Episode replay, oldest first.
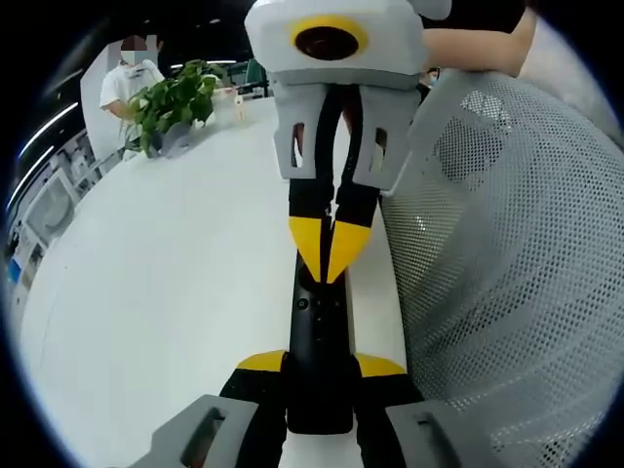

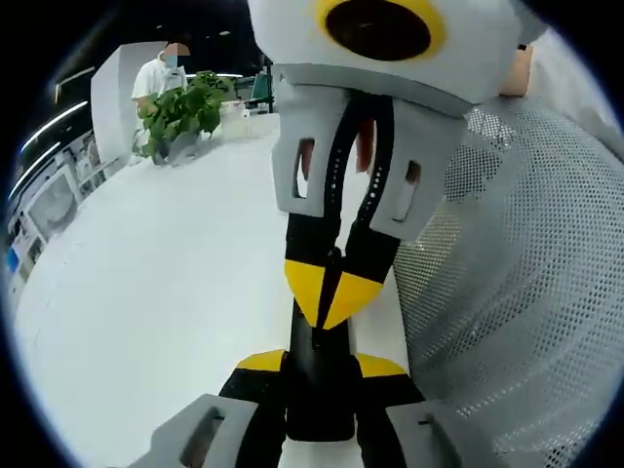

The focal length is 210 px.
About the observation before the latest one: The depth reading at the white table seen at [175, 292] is 6.1 inches.
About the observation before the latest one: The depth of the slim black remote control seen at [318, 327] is 5.0 inches.
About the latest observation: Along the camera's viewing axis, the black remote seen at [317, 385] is 3.8 inches out.
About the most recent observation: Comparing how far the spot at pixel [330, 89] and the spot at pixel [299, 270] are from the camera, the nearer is the spot at pixel [330, 89].
